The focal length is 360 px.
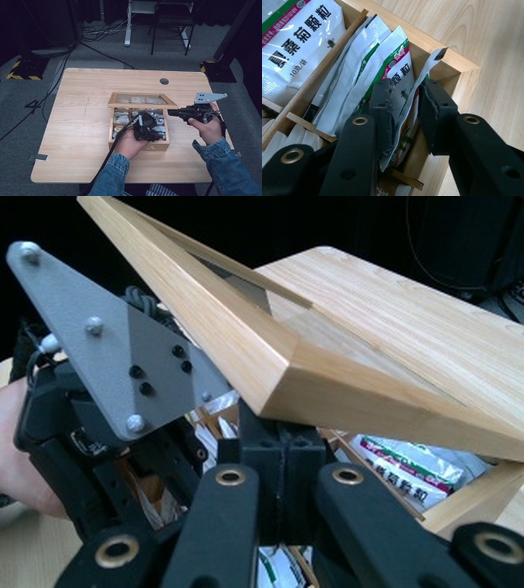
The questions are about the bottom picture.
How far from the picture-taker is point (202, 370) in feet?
0.525

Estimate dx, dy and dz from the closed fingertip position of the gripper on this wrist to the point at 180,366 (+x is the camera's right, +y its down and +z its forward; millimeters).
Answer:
(-36, -17, 39)

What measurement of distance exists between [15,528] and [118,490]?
20.9 centimetres

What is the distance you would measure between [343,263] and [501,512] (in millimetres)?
465

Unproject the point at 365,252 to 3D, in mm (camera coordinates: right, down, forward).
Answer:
(430, -583, 1509)

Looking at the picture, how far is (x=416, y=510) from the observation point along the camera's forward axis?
20.4 centimetres

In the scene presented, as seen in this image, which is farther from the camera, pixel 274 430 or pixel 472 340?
pixel 472 340

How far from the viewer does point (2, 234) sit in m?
1.019

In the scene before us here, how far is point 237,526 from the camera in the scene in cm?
5.8

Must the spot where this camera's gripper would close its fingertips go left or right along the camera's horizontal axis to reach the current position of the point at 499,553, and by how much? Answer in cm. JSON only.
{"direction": "right", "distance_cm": 3.3}

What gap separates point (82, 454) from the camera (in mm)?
155

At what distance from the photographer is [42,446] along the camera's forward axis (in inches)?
5.58

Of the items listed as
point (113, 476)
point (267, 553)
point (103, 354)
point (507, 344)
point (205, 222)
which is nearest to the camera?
point (103, 354)

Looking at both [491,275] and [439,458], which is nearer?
[439,458]

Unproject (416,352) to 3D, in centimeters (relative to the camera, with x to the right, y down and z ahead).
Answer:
(17.8, -4.6, 42.4)

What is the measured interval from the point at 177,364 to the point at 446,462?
171 millimetres

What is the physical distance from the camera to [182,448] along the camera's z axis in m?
0.193

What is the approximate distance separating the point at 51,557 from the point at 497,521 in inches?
13.49

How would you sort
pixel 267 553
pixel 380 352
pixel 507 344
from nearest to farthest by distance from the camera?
pixel 267 553
pixel 380 352
pixel 507 344

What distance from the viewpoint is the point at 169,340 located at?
0.149 meters

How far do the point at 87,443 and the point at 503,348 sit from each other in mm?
439

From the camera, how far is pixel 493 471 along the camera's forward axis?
218mm

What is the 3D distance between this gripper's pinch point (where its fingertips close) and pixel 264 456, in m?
0.035

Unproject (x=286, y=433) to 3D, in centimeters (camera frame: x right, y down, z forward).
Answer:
(0.5, 1.0, 8.5)

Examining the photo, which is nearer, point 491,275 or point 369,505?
point 369,505

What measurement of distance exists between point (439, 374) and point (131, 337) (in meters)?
0.350

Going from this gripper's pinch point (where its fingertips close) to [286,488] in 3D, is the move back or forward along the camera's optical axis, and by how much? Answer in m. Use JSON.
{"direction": "back", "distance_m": 0.033}
